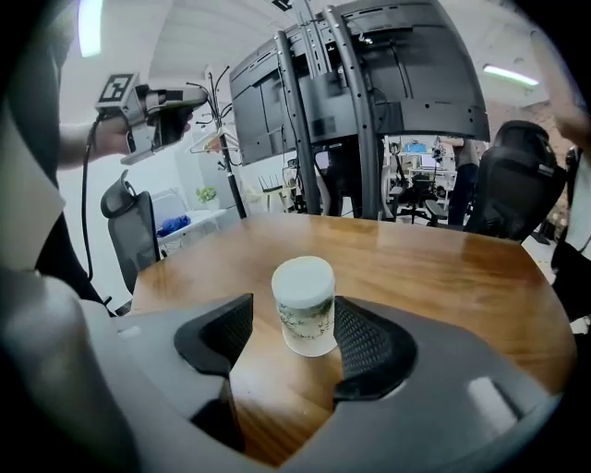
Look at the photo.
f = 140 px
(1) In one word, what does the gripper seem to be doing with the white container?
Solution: Grasping
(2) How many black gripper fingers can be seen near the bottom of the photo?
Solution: Two fingers
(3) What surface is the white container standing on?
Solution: A brown wooden table
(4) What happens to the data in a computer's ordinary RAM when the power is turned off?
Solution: It is lost, because ordinary RAM needs power to hold data.
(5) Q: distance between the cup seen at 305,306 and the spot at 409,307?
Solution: The actual distance between the cup seen at 305,306 and the spot at 409,307 is close to 15.3 centimetres.
